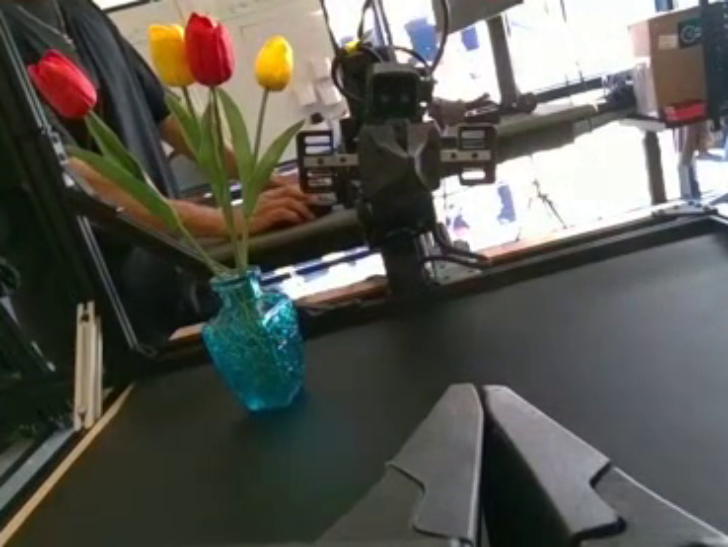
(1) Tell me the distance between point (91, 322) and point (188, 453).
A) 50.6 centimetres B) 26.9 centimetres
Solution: B)
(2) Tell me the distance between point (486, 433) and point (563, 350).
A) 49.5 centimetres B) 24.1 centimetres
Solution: A)
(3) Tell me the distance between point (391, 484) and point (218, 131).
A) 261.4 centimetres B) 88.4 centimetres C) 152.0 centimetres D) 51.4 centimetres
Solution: D)
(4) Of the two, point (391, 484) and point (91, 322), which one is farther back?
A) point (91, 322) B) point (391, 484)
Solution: A)
